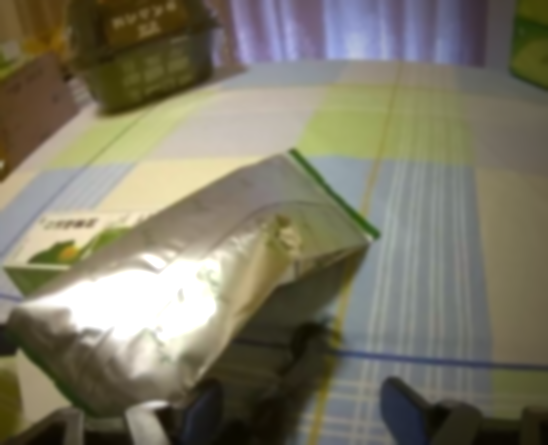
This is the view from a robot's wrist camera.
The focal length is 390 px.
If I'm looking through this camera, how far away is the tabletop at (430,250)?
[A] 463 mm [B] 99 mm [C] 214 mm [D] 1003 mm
[C] 214 mm

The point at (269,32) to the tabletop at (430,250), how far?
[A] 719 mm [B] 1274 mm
[B] 1274 mm

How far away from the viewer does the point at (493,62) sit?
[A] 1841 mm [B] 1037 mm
[B] 1037 mm

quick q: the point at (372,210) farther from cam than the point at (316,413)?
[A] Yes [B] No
[A] Yes

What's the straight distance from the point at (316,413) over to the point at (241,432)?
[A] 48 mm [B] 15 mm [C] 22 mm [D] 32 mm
[D] 32 mm

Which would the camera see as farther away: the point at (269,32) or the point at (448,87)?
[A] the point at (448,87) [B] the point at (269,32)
[B] the point at (269,32)

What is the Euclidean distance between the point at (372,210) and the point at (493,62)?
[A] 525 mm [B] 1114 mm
[B] 1114 mm

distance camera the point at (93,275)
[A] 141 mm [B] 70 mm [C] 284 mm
[A] 141 mm

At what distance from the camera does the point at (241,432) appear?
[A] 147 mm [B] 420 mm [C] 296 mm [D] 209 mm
[A] 147 mm

